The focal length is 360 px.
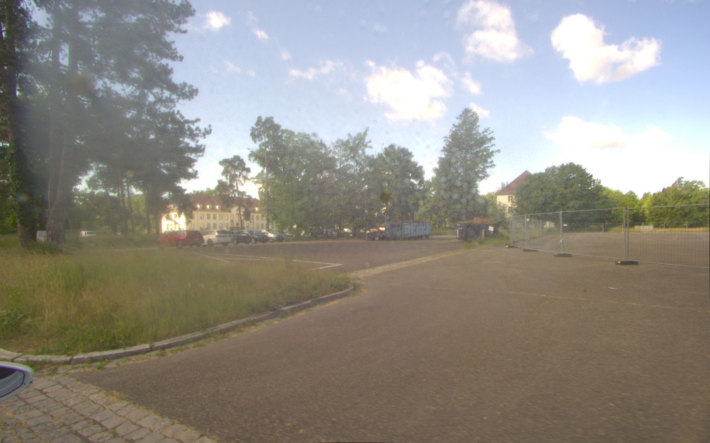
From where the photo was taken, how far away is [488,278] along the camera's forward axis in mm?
10295

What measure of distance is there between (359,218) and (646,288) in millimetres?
27692

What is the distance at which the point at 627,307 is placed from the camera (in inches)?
265

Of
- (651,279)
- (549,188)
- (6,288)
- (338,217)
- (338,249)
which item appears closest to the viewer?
(6,288)

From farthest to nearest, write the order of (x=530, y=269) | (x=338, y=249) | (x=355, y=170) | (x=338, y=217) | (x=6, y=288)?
(x=338, y=217)
(x=355, y=170)
(x=338, y=249)
(x=530, y=269)
(x=6, y=288)

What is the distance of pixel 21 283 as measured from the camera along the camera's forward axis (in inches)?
246

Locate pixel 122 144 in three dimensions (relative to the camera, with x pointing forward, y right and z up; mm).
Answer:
(23986, -15378, 5334)

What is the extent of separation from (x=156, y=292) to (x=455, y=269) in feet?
31.3

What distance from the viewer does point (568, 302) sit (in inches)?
280

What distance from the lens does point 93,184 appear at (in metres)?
77.6

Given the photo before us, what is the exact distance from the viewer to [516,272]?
11633 millimetres

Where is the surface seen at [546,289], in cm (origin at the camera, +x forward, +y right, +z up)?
(842, 443, -138)

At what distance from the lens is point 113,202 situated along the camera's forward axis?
7921 centimetres

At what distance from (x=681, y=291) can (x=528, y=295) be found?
145 inches

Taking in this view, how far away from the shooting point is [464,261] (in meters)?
15.5

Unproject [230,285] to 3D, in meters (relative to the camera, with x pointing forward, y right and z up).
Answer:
(7.02, -2.42, -1.07)

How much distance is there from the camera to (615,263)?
13813 millimetres

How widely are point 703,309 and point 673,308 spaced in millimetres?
484

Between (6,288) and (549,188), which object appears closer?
(6,288)

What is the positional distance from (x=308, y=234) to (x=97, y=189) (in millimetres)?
67479

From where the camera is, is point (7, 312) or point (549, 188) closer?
point (7, 312)

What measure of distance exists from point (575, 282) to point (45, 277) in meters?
11.7

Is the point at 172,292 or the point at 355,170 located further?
the point at 355,170
